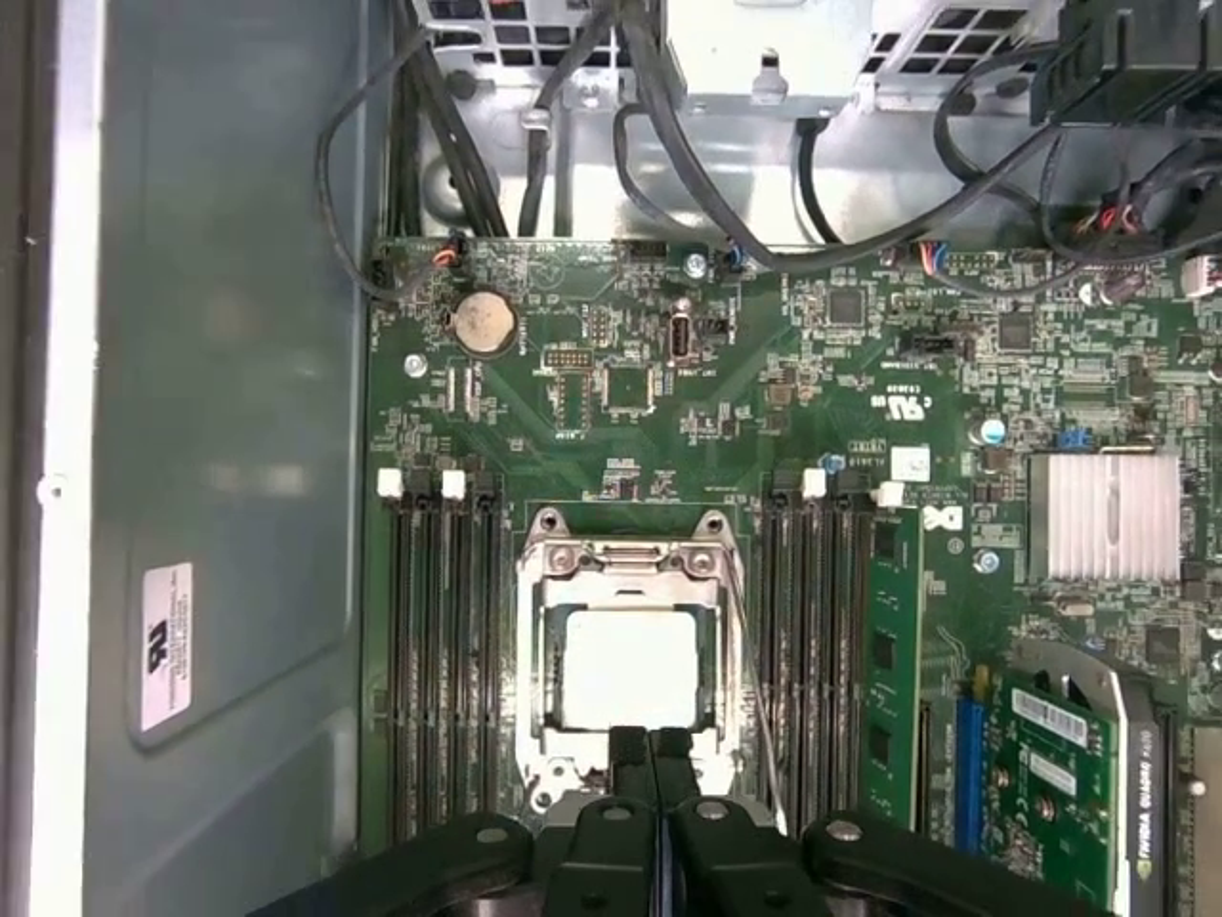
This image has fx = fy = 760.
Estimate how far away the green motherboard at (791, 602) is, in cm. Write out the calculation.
Physical size ≈ 17.9 cm
Edges: (784, 805), (804, 276)
Size in pixels = √((804 - 784)² + (805 - 276)²) = 529 px
Distance = focal length × physical size / size in pixels = 760 × 17.9 / 529 = 25.7 cm
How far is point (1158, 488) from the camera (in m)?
0.248
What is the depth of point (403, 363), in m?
0.258
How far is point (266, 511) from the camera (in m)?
0.190
